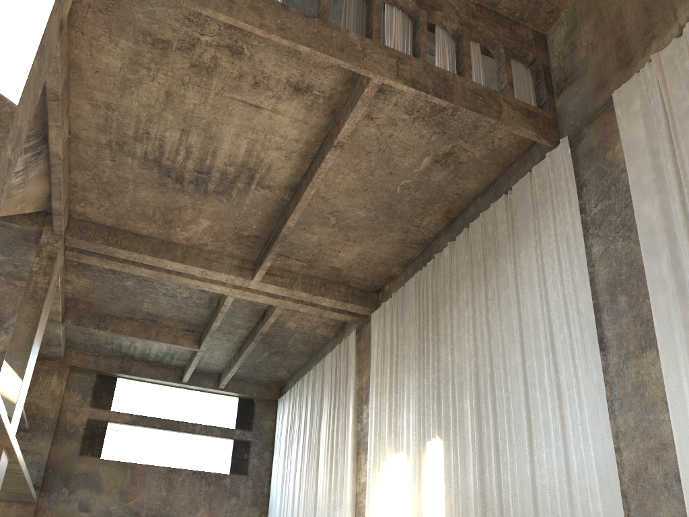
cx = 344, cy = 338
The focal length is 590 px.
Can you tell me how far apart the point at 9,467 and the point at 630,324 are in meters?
13.5

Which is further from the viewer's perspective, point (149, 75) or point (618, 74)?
point (149, 75)

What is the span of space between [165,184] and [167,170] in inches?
19.8

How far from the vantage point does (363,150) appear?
454 inches

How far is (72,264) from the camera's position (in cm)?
1605

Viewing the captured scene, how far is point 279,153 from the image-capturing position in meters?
11.7

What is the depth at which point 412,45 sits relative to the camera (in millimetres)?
10166

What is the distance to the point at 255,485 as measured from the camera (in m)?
23.0

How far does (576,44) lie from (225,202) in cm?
763

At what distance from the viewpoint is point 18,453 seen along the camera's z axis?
12.7 m

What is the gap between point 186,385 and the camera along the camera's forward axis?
23.0m

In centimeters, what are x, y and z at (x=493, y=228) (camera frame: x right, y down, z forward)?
(291, -215, 1156)

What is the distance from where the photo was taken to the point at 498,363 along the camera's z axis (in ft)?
34.5

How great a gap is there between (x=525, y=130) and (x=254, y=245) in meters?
7.21

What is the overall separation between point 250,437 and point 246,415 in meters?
0.91

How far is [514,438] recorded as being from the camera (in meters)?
9.67

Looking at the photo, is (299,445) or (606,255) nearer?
(606,255)

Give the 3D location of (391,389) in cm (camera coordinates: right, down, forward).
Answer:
(116, 124, 1442)

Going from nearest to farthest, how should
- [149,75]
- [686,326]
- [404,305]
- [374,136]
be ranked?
[686,326]
[149,75]
[374,136]
[404,305]

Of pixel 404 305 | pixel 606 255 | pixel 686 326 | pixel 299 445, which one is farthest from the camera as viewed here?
pixel 299 445

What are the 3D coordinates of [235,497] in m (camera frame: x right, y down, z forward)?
(-4.14, 6.04, 22.53)

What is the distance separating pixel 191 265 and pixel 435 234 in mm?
6080

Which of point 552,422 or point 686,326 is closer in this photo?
point 686,326
